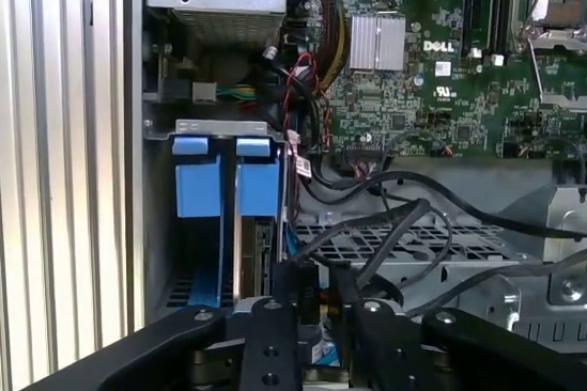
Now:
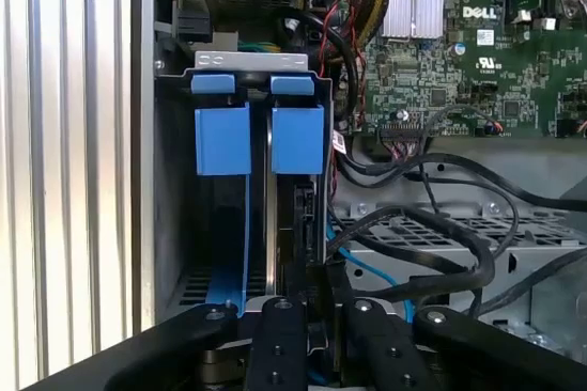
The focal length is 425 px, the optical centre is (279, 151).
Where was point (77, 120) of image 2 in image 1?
[78, 137]
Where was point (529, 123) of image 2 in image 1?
[479, 145]
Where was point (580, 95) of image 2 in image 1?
[524, 122]
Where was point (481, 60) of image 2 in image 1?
[438, 89]
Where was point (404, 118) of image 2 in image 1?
[367, 140]
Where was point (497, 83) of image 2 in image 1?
[452, 110]
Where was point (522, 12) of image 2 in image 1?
[474, 50]
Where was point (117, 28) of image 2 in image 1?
[112, 55]
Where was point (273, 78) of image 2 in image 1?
[238, 141]
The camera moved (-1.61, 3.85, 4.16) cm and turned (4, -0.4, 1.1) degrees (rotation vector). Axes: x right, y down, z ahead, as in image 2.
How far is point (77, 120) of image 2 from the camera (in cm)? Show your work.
Same point in image 1: (78, 137)
Lens distortion: small
Corrected for the turn = (78, 137) rotated by (-4, 0.4, -1.1) degrees = (82, 171)
Shift in y = 171 − 120 = 51 px
Pixels from centre = 171 − 151 = 20 px
Depth = (focal length × move down − pixels from centre × move ahead) ÷ shift = (425 × 3.85 − 20 × 4.16) ÷ 51 = (1636.25 − 83.2) ÷ 51 = 1553.05 ÷ 51 = 30.5 cm
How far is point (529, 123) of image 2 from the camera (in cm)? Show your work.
Same point in image 1: (479, 145)
Lens distortion: small
Corrected for the turn = (479, 145) rotated by (-4, 0.4, -1.1) degrees = (483, 171)
Shift in y = 171 − 123 = 48 px
Pixels from centre = 171 − 151 = 20 px
Depth = (focal length × move down − pixels from centre × move ahead) ÷ shift = (425 × 3.85 − 20 × 4.16) ÷ 48 = (1636.25 − 83.2) ÷ 48 = 1553.05 ÷ 48 = 32.4 cm
